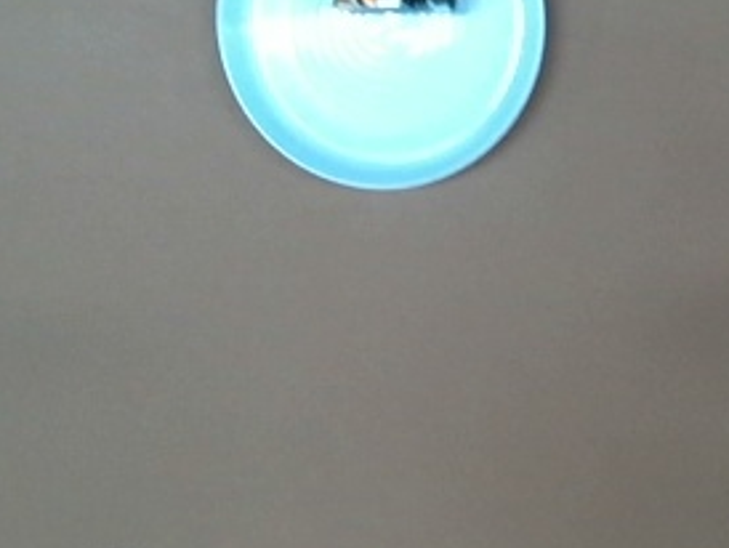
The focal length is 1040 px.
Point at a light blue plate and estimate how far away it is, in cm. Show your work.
Pixel: (368, 99)
Edge pixels: (216, 19), (544, 19)
Apparent span = 544 − 216 = 328 px
Actual span ≈ 18.5 cm
Distance = focal length × actual span / apparent span = 1040 × 18.5 / 328 = 58.7 cm
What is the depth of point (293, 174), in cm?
61.2
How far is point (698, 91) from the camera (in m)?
0.587
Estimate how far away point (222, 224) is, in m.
0.619
